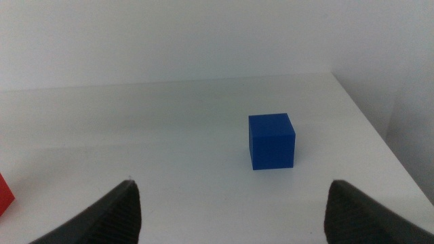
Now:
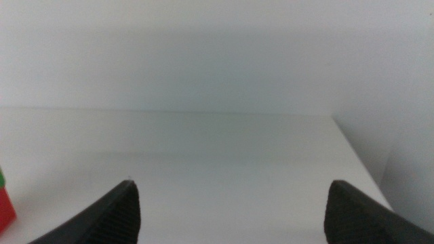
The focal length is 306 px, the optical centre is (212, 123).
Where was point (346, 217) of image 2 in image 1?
on the gripper
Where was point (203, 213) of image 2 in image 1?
[206, 177]
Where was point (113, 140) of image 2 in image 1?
[108, 116]
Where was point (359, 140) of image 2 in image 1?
[361, 94]
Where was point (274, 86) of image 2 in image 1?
[269, 45]
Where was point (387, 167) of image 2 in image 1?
[392, 119]
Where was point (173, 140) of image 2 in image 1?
[170, 110]
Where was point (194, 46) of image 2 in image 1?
[181, 10]
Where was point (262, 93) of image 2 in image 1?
[257, 54]
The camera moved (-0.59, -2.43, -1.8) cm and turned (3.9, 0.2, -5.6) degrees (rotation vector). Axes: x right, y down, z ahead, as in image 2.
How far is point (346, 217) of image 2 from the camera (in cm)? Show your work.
Match in image 1: it moves with the camera, so can't triangulate
Depth by eye ≈ 10.2 cm
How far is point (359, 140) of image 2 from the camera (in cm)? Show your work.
Match in image 1: (361, 94)
Lens distortion: small
Without the rotation = (361, 94) rotated by (-3.9, -0.2, 5.6) degrees = (360, 129)
Parallax in y = 129 − 140 = -11 px
Pixels from centre = 129 − 123 = 6 px
Depth = (focal length × move down − pixels from centre × move ahead) ÷ parallax = (306 × (-2.43) − 6 × (-1.8)) ÷ (-11) = (-743.58 − (-10.8)) ÷ (-11) = -732.78 ÷ (-11) = 66.6 cm
